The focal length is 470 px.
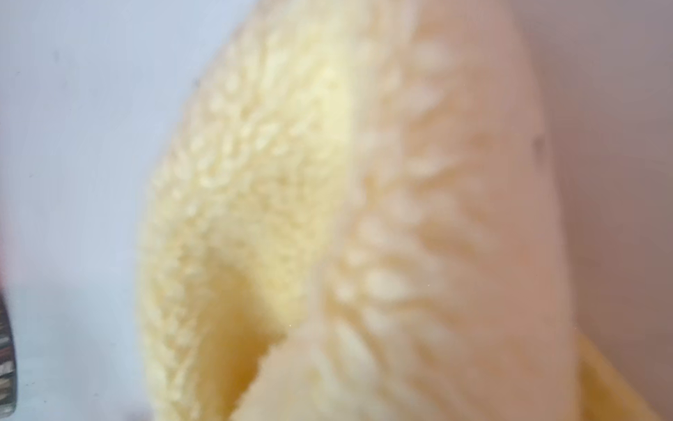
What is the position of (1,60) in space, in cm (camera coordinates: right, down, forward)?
(-18.8, -7.6, 27.7)

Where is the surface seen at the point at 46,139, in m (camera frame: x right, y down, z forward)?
(-0.133, -0.028, 0.220)

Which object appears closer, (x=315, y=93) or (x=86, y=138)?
(x=315, y=93)

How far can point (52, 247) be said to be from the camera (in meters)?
0.22

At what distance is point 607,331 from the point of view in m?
0.06

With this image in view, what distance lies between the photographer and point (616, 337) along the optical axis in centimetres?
5.9

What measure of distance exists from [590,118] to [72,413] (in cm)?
24.4

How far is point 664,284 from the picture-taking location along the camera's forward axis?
0.06 m

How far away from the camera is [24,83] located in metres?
0.24

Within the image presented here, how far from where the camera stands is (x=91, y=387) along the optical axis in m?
0.19

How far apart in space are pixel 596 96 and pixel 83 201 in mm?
185

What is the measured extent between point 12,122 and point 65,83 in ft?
0.31

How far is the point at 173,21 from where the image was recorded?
13.6 centimetres

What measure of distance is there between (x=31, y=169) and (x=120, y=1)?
129 mm

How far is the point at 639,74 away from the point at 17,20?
0.28 meters

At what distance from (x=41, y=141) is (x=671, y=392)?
0.26 meters

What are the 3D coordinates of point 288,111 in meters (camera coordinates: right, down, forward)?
(-0.006, -0.010, 0.056)

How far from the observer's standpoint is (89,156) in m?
0.18

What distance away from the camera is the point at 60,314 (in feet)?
0.72
